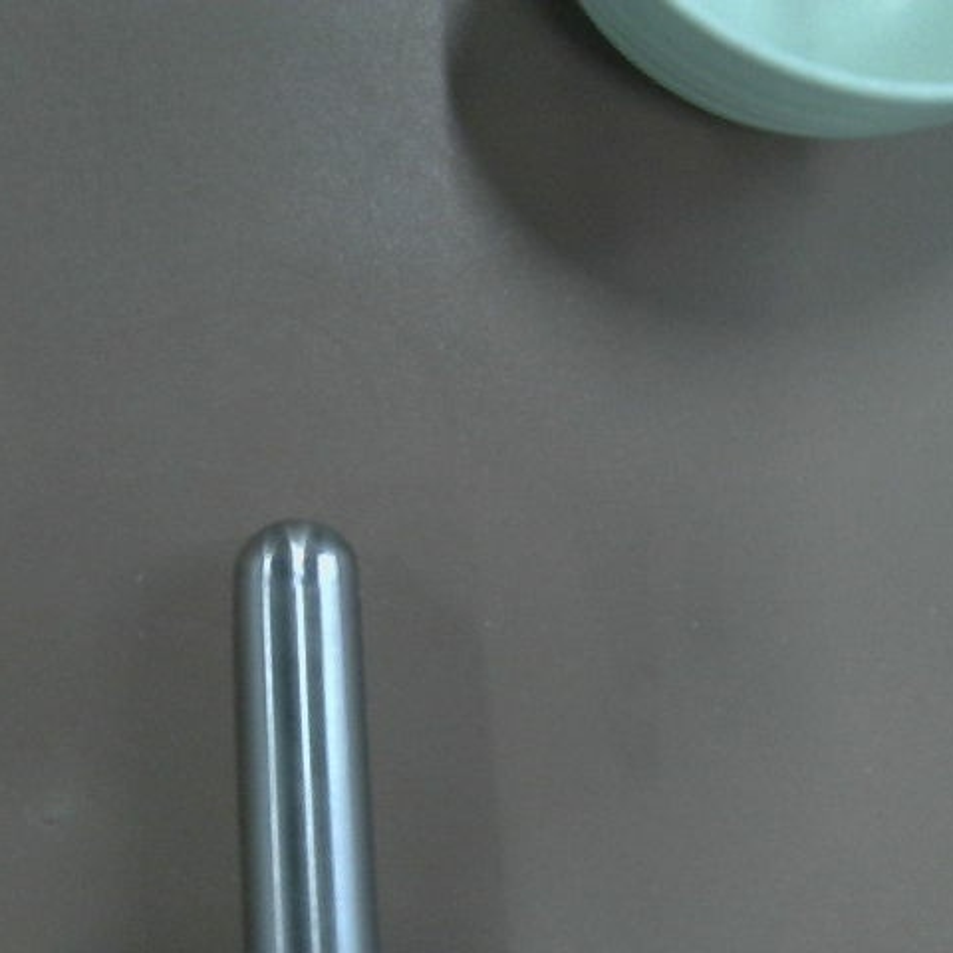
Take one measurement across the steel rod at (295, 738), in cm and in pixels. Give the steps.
Physical span ≈ 2.4 cm
Opposite edges: (238, 740), (363, 736)
Span in the image = √((363 - 238)² + (740 - 736)²) = 125 px
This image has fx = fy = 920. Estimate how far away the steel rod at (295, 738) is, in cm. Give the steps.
Distance = focal length × physical span / span in the image = 920 × 2.4 / 125 = 17.7 cm
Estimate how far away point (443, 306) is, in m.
0.203
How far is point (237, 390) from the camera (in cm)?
19.8
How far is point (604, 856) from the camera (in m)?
0.195
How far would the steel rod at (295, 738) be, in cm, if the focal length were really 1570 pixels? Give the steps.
Distance = focal length × physical span / span in the image = 1570 × 2.4 / 125 = 30.1 cm
